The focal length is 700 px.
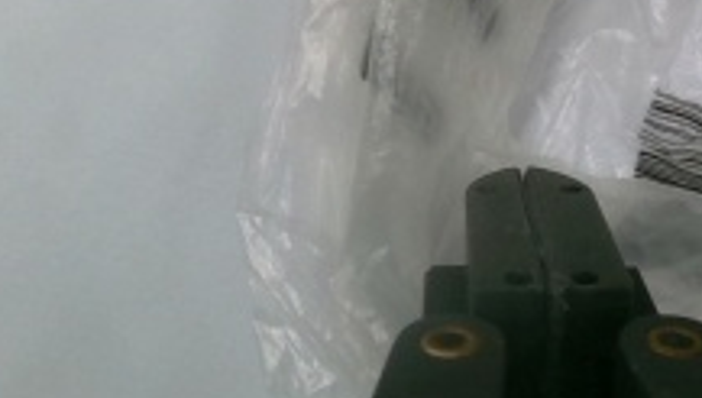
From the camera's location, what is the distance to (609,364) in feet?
0.248

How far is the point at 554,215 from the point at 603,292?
0.019 metres

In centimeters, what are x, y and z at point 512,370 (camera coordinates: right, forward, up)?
(1.8, 7.7, -1.9)

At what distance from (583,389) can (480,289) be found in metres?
0.016

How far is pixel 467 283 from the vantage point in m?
0.088

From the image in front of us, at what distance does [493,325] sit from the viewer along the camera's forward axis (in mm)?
78

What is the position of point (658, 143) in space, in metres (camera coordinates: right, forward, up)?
(0.059, 0.127, 0.010)

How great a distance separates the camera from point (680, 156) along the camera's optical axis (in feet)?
0.411

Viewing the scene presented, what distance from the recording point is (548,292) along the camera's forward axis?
0.255 feet

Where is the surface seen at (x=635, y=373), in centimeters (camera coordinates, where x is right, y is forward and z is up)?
(2.7, 6.3, -1.7)

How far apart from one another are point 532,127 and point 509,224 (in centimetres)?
4.8

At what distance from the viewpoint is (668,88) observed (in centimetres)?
13.0

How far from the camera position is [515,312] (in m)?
0.078

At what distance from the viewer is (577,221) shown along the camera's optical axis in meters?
0.092

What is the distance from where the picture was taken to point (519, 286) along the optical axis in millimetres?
78

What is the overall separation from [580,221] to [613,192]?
3.7 cm
